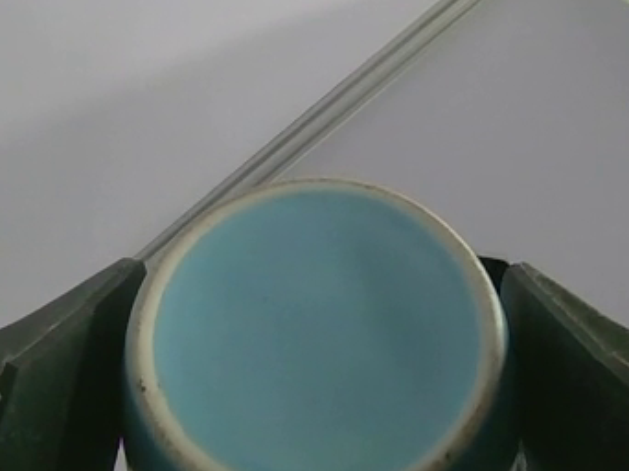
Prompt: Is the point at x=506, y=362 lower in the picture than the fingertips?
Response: Yes.

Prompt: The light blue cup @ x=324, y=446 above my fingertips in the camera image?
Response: No.

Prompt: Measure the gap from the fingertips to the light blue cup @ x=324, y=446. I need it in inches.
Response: Roughly 2.0 inches.

